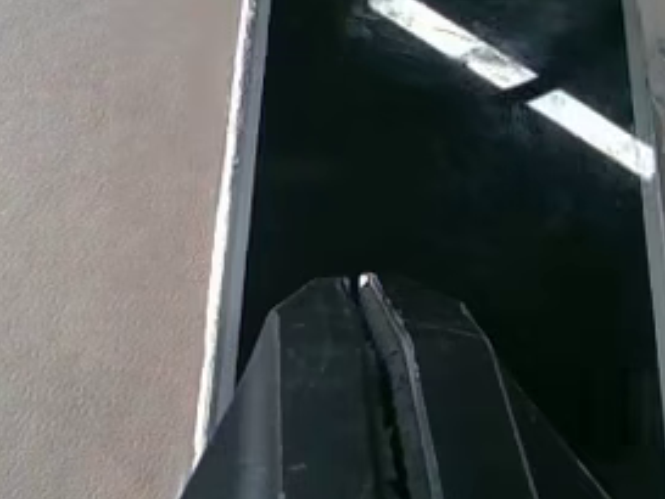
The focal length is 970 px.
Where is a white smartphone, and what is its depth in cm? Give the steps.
Position in the image: (442, 127)
Opposite edges: (221, 201), (664, 244)
Apparent size = √((664 − 221)² + (244 − 201)²) = 445 px
True size ≈ 5.4 cm
Distance from the camera = focal length × true size / apparent size = 970 × 5.4 / 445 = 11.8 cm
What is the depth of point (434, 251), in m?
0.109
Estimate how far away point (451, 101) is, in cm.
12.0
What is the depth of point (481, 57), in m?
0.124
